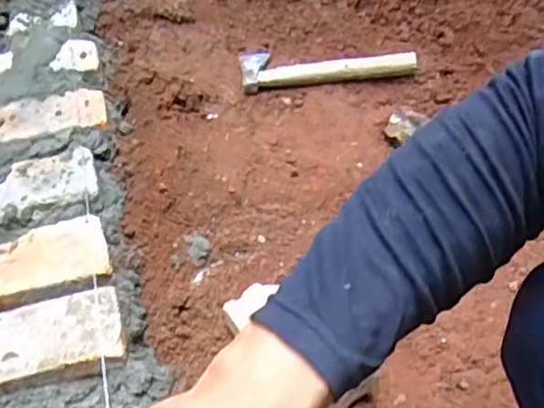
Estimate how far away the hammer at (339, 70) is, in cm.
115.3
